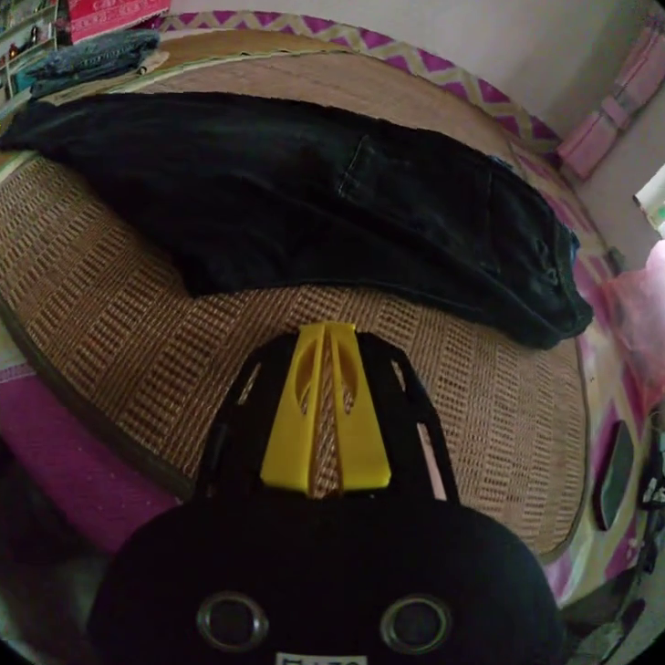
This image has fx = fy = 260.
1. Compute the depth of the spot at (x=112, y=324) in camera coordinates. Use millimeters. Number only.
171
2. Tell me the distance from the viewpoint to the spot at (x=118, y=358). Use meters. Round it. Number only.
0.16
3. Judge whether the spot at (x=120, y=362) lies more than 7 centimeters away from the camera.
Yes
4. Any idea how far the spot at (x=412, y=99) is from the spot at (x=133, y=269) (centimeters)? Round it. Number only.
102
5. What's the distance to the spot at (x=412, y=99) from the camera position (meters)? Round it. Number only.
0.67
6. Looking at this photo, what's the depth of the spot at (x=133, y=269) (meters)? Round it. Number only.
0.19
